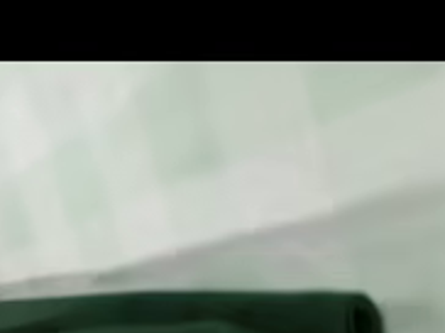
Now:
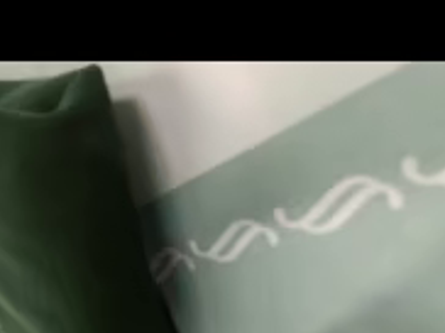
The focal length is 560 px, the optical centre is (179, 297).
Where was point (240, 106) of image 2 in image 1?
out of view
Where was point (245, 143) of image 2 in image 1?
out of view
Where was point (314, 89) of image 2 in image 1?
out of view
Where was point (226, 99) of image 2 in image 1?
out of view
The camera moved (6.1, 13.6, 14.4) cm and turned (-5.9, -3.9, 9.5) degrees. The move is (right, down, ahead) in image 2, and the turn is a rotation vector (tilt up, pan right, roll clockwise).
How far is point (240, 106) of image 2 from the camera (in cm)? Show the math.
Same point in image 1: out of view, so can't triangulate
Depth by eye: about 13.5 cm
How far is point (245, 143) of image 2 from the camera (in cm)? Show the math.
Same point in image 1: out of view, so can't triangulate
Depth by eye: about 14.0 cm
